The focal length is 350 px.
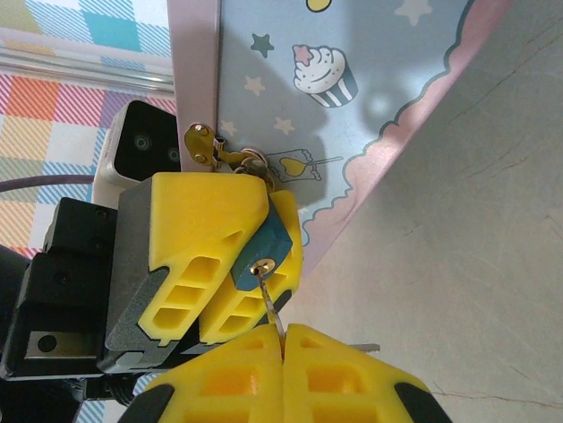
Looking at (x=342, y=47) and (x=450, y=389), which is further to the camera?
(x=450, y=389)

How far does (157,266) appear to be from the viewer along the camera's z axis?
99 mm

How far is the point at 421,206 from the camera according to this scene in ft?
0.628

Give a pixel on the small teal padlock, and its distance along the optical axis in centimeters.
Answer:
(267, 240), 10.5 centimeters

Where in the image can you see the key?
[271, 305]

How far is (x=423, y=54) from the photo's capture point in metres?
0.075

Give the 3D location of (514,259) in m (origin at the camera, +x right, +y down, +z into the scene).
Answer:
(0.088, 0.018, 0.134)

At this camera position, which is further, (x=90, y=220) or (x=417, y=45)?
(x=90, y=220)

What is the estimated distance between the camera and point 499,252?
0.140 metres

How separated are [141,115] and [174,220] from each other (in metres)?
0.093

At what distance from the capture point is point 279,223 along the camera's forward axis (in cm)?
10.8

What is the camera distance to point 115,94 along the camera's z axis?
763 mm

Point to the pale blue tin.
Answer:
[352,103]

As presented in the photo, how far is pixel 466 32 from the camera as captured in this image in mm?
69

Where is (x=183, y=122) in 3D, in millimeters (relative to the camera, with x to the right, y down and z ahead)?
(-34, -31, 122)

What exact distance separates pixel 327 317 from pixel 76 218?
0.722 feet

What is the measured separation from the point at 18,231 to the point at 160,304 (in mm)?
721

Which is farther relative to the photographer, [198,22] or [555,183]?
[555,183]

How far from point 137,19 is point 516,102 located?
2.151 ft

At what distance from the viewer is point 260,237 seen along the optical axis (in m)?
0.106
